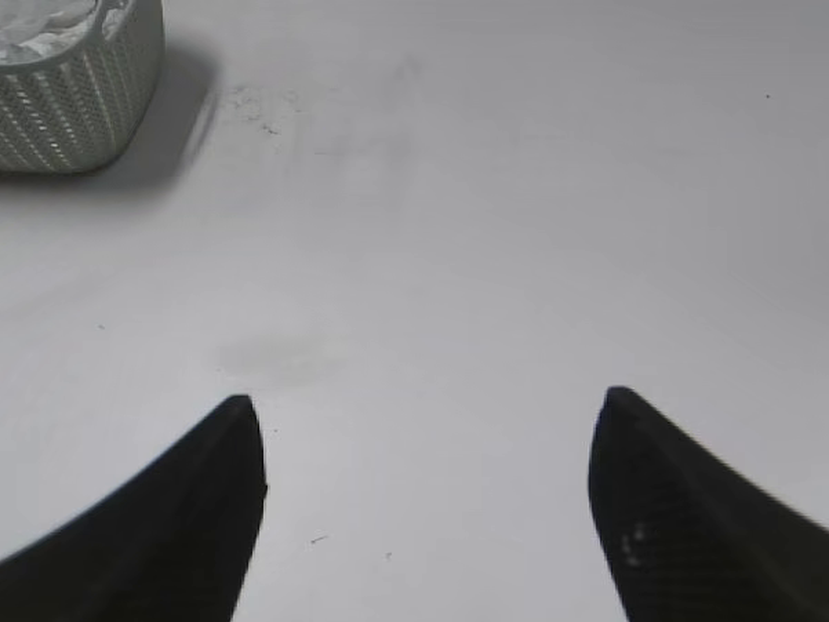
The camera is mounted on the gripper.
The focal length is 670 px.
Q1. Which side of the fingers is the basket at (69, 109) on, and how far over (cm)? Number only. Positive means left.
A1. 17.9

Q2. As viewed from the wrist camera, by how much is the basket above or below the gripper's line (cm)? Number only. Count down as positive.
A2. -2.1

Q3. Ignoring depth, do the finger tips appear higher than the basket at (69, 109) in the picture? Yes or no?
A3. no

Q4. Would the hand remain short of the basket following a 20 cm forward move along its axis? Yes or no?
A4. yes

